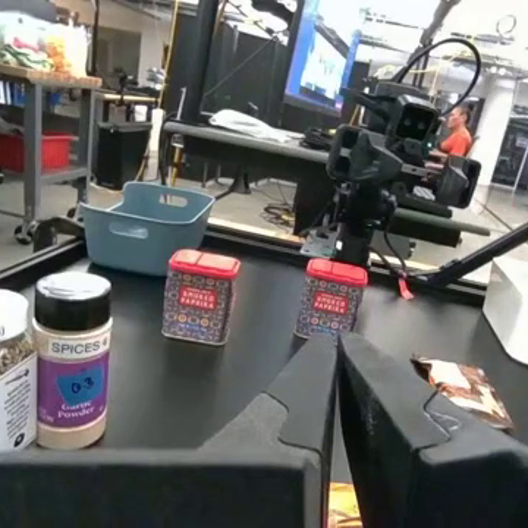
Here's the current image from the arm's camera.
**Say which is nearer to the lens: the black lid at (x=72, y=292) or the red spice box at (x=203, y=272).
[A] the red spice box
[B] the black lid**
[B] the black lid

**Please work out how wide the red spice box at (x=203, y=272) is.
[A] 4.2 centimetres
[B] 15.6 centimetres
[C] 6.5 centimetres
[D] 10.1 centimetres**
[C] 6.5 centimetres

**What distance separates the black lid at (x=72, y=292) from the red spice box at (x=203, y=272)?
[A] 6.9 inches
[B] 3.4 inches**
[A] 6.9 inches

